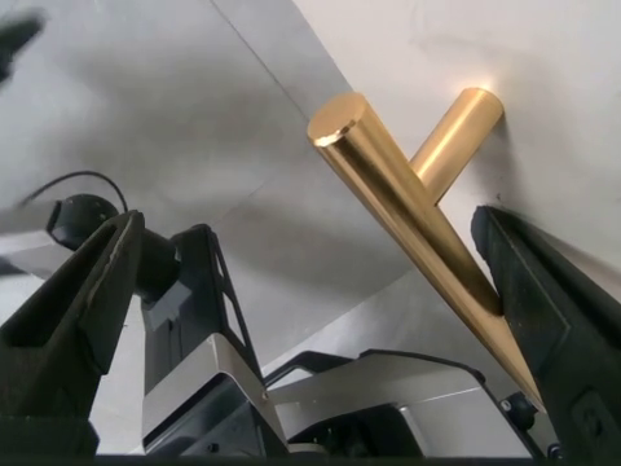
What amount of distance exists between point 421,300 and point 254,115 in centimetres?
50.6

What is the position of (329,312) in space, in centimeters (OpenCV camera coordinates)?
(3.9, 17.9, 96.5)

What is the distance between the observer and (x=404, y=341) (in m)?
0.857

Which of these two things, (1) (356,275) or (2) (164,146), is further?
(1) (356,275)

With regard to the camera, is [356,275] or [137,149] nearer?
[137,149]

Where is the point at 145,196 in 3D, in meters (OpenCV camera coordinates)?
(-0.275, -0.061, 0.685)

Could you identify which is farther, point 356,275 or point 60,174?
point 356,275

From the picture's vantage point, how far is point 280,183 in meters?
0.718

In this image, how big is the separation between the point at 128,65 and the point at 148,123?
86mm

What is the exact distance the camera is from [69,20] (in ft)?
1.652

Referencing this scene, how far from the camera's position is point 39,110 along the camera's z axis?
57.5 centimetres

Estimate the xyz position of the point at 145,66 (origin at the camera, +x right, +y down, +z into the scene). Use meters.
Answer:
(-0.221, -0.223, 0.549)

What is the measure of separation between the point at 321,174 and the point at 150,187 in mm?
284

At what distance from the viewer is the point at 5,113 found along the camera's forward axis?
568 millimetres

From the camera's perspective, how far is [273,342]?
3.295 feet

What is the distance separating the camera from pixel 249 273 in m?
0.847

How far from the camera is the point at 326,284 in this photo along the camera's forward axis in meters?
0.903

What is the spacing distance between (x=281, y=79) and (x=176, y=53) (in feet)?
0.479

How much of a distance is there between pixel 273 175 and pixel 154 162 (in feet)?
0.629

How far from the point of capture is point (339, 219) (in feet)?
2.596

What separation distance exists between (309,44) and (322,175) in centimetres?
21.7
